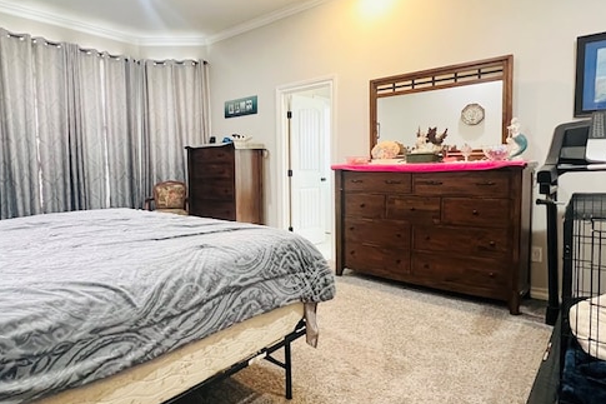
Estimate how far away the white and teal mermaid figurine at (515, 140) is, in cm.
280.1
